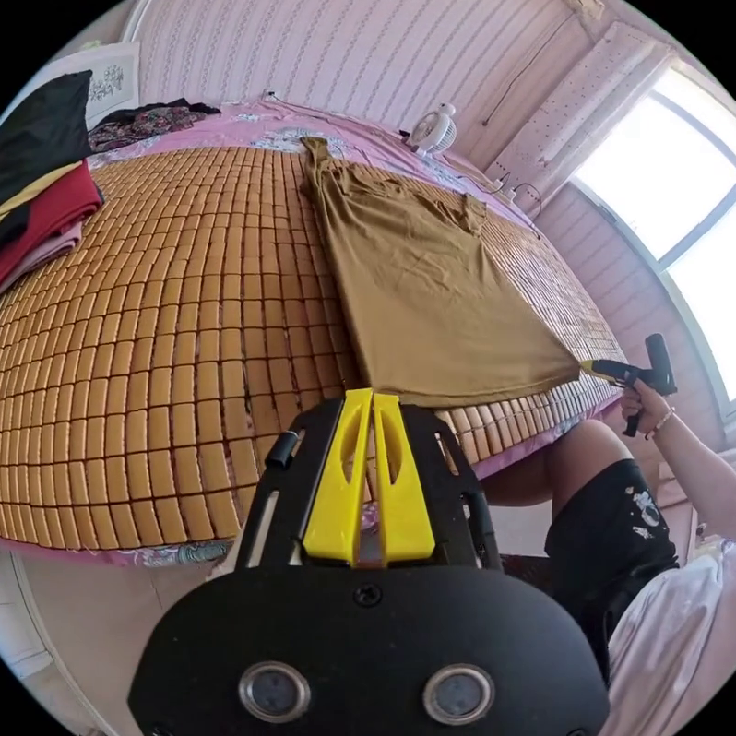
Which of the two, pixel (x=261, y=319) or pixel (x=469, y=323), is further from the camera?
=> pixel (x=469, y=323)
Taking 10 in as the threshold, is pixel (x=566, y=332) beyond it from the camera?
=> yes
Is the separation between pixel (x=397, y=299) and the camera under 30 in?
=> yes
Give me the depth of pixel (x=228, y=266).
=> 11.6 in
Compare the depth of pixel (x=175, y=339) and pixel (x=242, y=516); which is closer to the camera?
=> pixel (x=242, y=516)
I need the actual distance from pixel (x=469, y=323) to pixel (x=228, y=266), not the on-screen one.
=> 14.1 in
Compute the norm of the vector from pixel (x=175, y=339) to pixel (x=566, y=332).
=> 32.3 in
